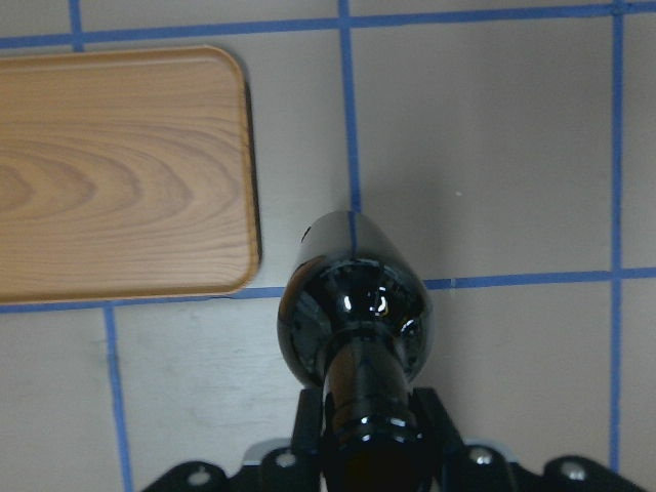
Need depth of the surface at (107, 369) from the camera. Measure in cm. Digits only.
45.9
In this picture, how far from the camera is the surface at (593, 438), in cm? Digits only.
46.3
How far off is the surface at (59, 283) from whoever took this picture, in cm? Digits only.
44.9
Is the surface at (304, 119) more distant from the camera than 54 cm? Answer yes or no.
No
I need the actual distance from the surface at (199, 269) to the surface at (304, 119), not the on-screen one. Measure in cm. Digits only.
17.0
